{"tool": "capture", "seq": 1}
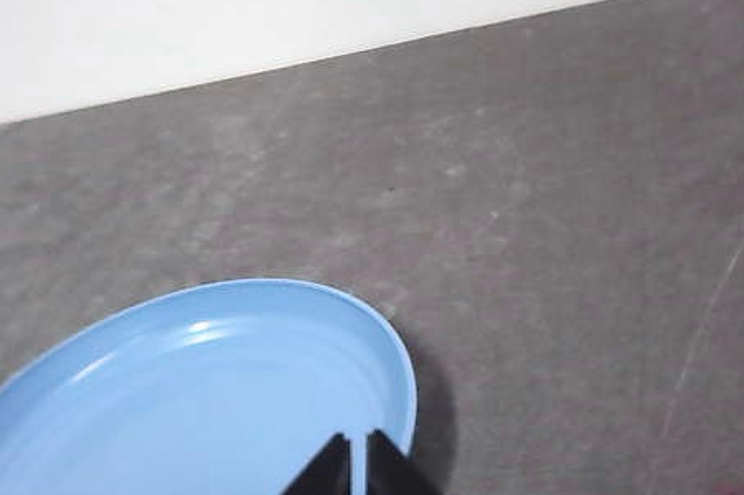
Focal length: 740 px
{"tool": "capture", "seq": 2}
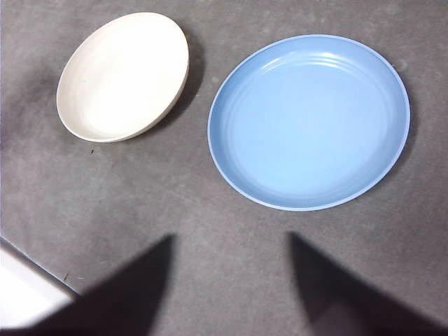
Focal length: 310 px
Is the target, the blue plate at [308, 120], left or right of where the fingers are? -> right
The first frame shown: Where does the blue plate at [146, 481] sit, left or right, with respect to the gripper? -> left
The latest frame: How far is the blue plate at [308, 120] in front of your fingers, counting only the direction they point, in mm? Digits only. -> 232
